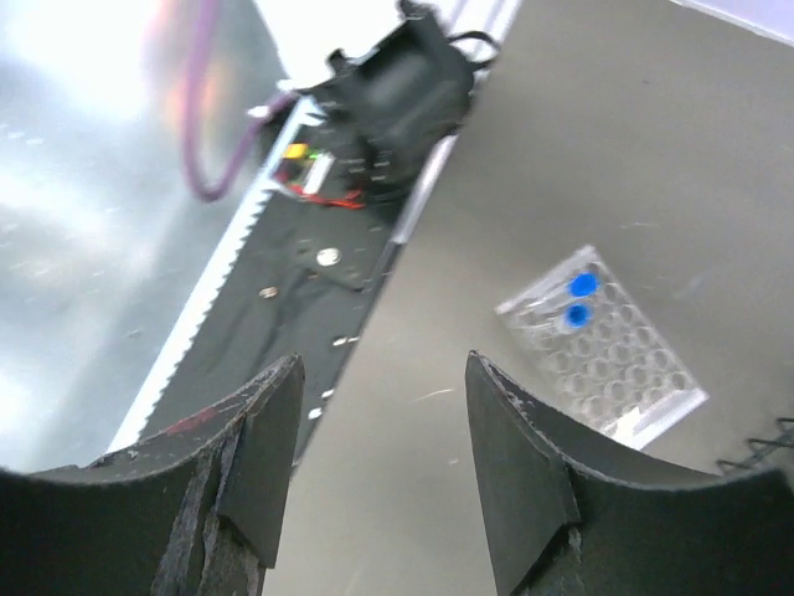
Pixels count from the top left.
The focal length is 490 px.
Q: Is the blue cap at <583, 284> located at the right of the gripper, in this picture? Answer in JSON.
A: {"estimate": true}
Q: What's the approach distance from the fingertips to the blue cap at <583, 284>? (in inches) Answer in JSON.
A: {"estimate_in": 4.4}
